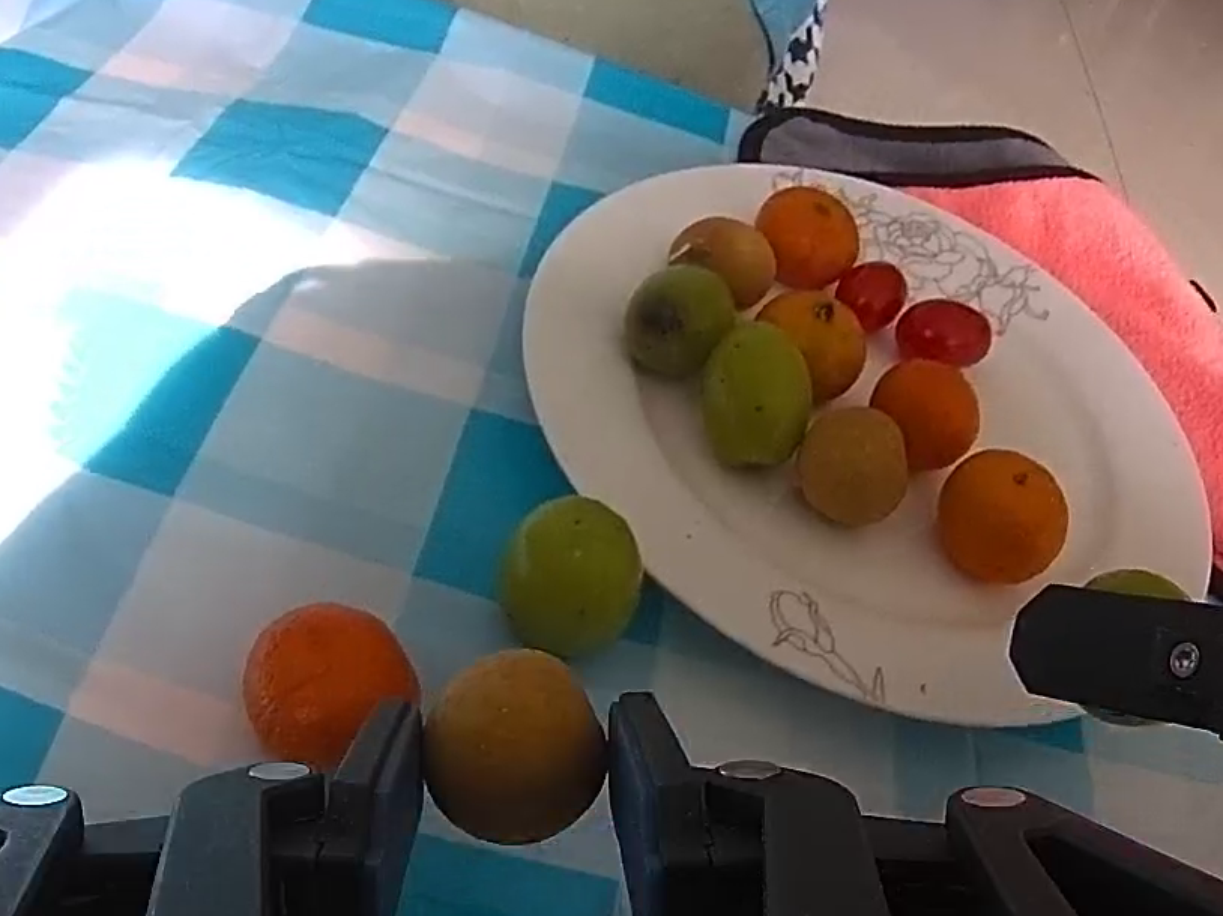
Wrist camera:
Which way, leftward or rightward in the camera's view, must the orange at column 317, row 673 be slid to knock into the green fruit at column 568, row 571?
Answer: rightward
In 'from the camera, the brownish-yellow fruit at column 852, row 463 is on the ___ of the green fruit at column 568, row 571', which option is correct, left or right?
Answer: right
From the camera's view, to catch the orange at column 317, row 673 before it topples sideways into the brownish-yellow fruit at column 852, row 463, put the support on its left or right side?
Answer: right
